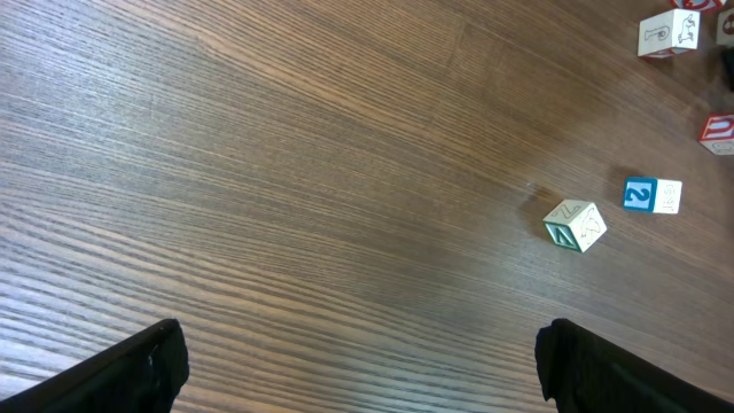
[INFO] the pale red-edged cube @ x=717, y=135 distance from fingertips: 44.1 centimeters
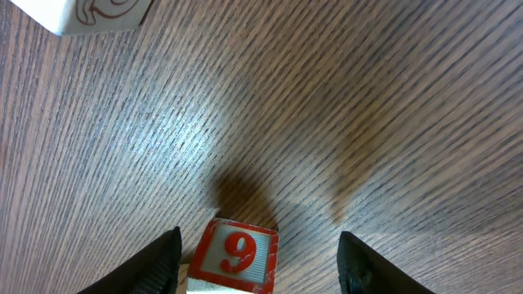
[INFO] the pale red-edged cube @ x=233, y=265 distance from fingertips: 1.1 centimeters
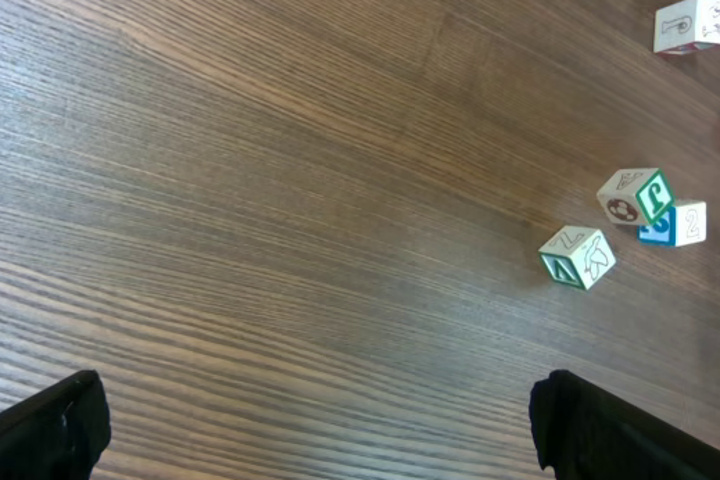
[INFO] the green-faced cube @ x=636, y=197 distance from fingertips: 30.1 centimeters
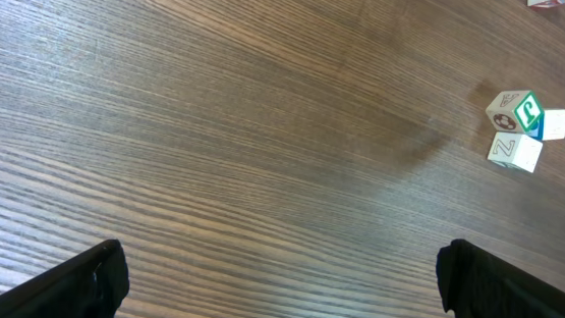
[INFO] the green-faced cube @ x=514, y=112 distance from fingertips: 30.1 centimeters
